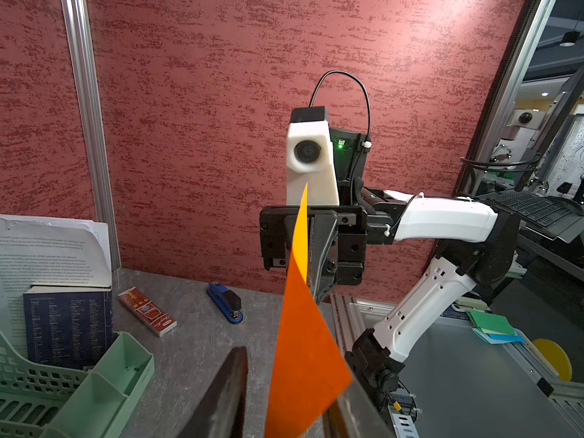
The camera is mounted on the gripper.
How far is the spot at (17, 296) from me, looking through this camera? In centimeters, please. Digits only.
43.9
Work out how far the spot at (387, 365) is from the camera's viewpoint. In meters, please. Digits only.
0.473
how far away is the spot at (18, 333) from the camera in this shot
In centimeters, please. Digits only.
45.3
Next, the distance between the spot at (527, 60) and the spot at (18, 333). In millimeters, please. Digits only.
1193
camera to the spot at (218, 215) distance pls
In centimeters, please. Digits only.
74.9
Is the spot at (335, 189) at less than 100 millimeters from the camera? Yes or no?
no
